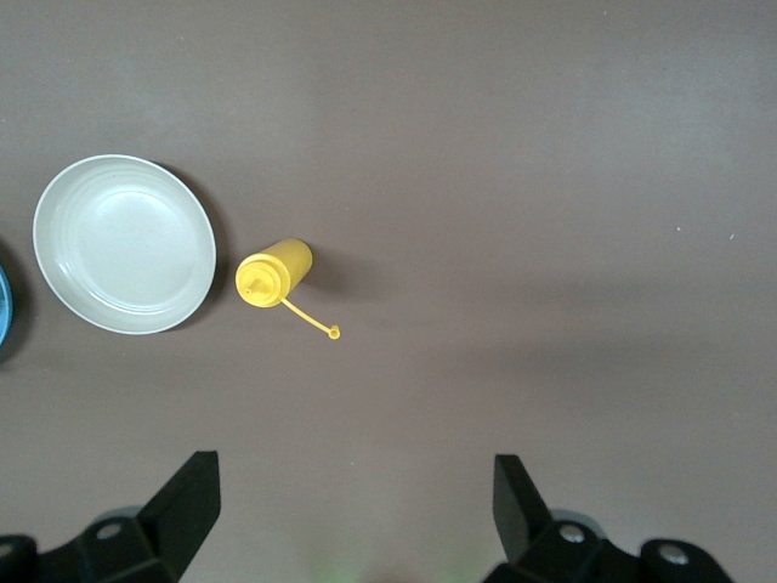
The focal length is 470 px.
In the gripper's forward direction, the gap from the tips to the yellow squeeze bottle measures 238 mm.
To grasp the yellow squeeze bottle, the jaws have to slide left.
To line the gripper up with the yellow squeeze bottle in its own frame, it must move 49 mm up.
